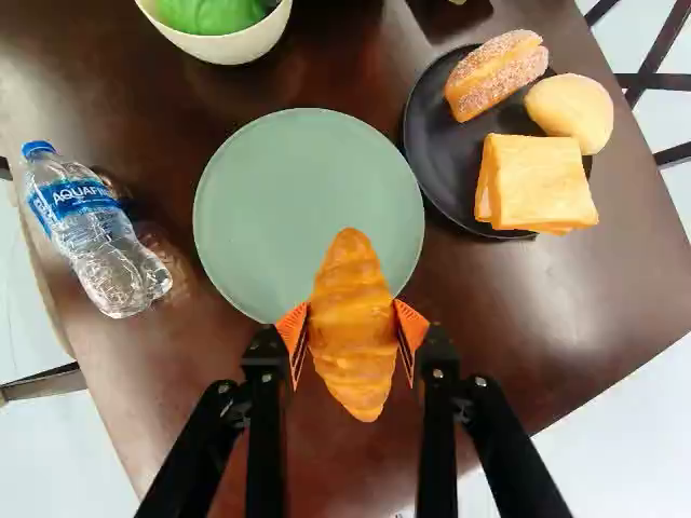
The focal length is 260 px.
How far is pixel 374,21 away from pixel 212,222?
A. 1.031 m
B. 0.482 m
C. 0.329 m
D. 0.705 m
C

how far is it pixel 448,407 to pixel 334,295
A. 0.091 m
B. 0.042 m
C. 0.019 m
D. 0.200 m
A

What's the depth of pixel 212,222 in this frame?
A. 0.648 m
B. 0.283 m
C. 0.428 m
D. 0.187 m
B

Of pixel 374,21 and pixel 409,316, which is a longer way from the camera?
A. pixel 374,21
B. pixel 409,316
A

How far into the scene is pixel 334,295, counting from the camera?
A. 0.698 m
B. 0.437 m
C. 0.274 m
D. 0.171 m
D

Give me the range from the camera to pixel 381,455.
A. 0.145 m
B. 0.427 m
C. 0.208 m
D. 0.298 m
D

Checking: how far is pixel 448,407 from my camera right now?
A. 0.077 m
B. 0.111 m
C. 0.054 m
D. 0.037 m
B

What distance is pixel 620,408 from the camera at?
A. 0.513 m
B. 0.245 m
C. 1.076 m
C

